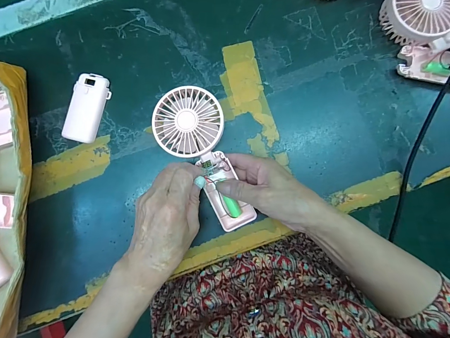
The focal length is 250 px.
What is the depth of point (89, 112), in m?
0.334
